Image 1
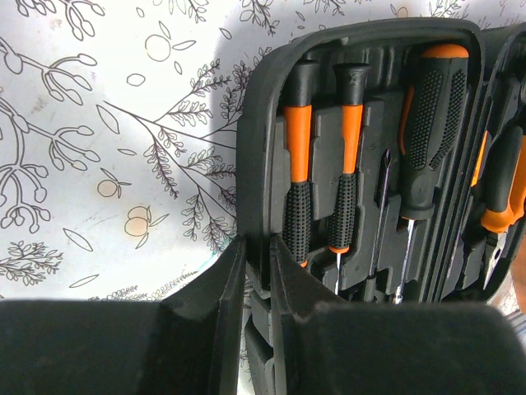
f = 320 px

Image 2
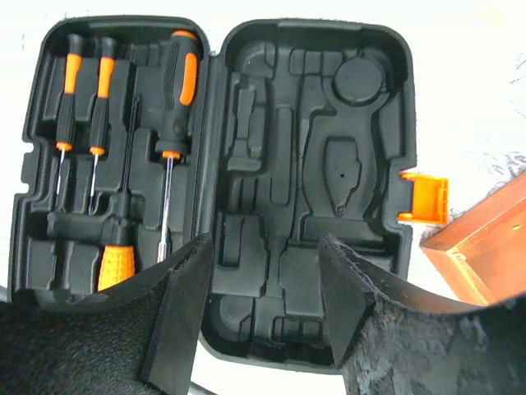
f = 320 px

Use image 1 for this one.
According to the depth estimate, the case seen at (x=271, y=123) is twelve centimetres from the camera.
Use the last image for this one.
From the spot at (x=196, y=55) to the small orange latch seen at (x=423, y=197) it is twenty centimetres.
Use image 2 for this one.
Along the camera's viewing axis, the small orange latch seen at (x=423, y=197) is twenty-four centimetres out.
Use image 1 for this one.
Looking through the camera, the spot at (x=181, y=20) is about eleven centimetres away.
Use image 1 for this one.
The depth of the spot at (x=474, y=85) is seventeen centimetres.
